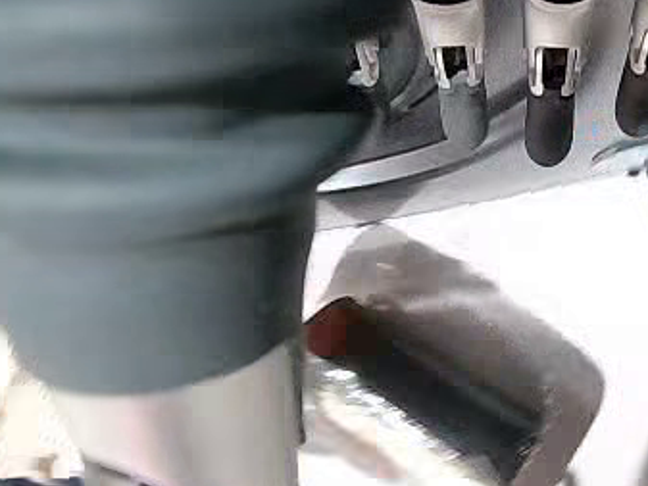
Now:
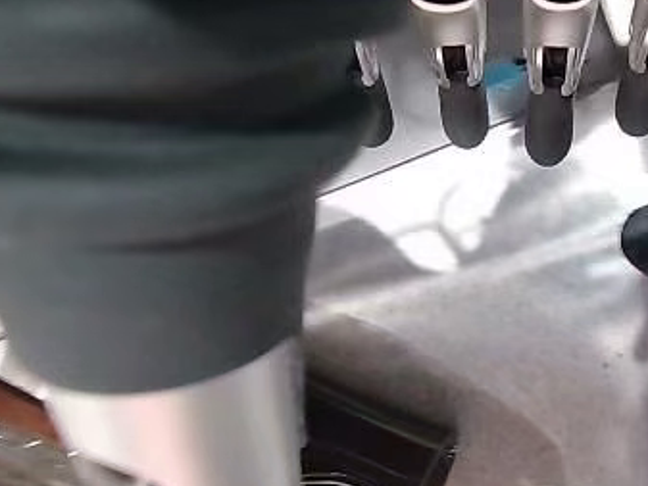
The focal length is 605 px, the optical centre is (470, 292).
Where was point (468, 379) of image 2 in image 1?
[557, 383]
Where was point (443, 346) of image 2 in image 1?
[539, 351]
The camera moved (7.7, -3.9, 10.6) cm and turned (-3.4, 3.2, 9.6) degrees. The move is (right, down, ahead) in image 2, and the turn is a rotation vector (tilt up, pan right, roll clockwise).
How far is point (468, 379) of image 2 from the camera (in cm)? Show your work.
Match in image 1: (557, 383)
Lens distortion: small
With the camera's turn undone = (557, 383) rotated by (3.4, -3.2, -9.6) degrees = (533, 333)
Parallax in x = 533 - 468 = 65 px
Pixels from centre = 533 - 470 = 63 px
Depth = (focal length * move right - pixels from centre * move ahead) / parallax = (605 * 7.7 - 63 * 10.6) / 65 = (4658.5 - 667.8) / 65 = 3990.7 / 65 = 61.4 cm
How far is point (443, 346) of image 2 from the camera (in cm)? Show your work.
Match in image 1: (539, 351)
Lens distortion: small
With the camera's turn undone = (539, 351) rotated by (3.4, -3.2, -9.6) degrees = (511, 305)
Parallax in x = 511 - 443 = 68 px
Pixels from centre = 511 - 470 = 41 px
Depth = (focal length * move right - pixels from centre * move ahead) / parallax = (605 * 7.7 - 41 * 10.6) / 68 = (4658.5 - 434.6) / 68 = 4223.9 / 68 = 62.1 cm
